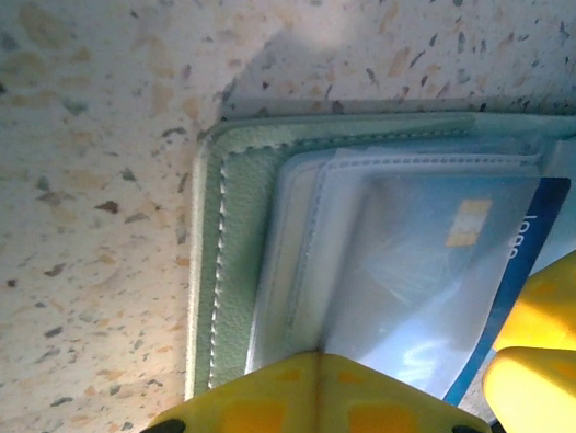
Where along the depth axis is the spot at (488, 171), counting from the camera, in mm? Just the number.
89
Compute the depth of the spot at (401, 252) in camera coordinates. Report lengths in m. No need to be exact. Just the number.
0.09
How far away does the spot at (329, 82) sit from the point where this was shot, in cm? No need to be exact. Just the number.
6
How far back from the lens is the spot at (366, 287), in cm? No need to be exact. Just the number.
9
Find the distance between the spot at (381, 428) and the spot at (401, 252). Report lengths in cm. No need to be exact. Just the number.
3
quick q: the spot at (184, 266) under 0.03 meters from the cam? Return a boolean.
false
